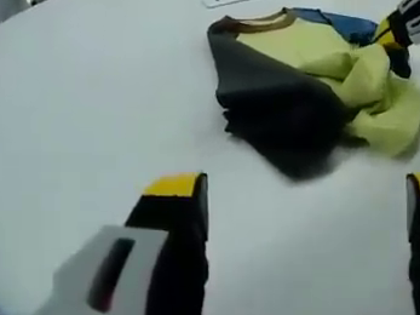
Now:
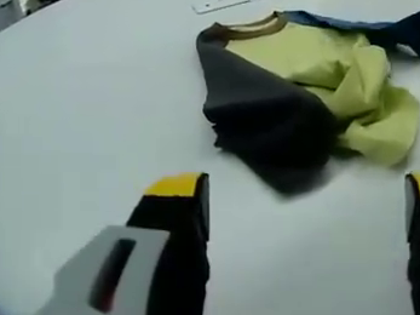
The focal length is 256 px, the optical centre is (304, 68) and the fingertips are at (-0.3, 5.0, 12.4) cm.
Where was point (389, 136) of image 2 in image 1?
[394, 125]
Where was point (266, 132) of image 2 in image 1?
[277, 119]
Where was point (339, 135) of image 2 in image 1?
[347, 123]
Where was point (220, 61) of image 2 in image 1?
[232, 51]
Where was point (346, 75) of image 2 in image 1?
[354, 67]
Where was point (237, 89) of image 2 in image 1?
[249, 77]
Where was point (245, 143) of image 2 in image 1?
[255, 128]
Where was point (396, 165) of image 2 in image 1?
[401, 154]
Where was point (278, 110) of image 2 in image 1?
[289, 98]
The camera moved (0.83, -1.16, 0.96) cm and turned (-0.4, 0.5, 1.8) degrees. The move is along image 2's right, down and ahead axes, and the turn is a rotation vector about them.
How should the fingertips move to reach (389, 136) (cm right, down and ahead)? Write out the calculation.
In image 1: (394, 125)
Lens distortion: small
Corrected for the turn = (394, 125) rotated by (0.4, -0.5, -1.8) degrees = (393, 120)
Shift in y = 120 − 136 = -16 px
Pixels from centre = 120 − 68 = 52 px
Depth = (focal length × move down − pixels from centre × move ahead) ÷ shift = (256 × (-1.16) − 52 × 0.96) ÷ (-16) = (-296.96 − 49.92) ÷ (-16) = -346.88 ÷ (-16) = 21.7 cm
Right of the camera ≈ 7.7 cm
Down from the camera ≈ 6.1 cm
Offset = (right, down, depth) − fingertips = (7.7, 6.1, 21.7) − (-0.3, 5.0, 12.4) = (8.0, 1.1, 9.3) cm
If I closed now, would that point be between the fingertips? no
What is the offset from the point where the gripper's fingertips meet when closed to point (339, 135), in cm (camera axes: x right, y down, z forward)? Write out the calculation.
In image 1: (347, 123)
Lens distortion: small
Corrected for the turn = (347, 123) rotated by (0.4, -0.5, -1.8) degrees = (346, 120)
Shift in y = 120 − 135 = -15 px
Pixels from centre = 120 − 68 = 52 px
Depth = (focal length × move down − pixels from centre × move ahead) ÷ shift = (256 × (-1.16) − 52 × 0.96) ÷ (-15) = (-296.96 − 49.92) ÷ (-15) = -346.88 ÷ (-15) = 23.1 cm
Right of the camera ≈ 3.3 cm
Down from the camera ≈ 6.2 cm
Offset = (right, down, depth) − fingertips = (3.3, 6.2, 23.1) − (-0.3, 5.0, 12.4) = (3.6, 1.2, 10.7) cm
If I closed now, would that point be between the fingertips? no
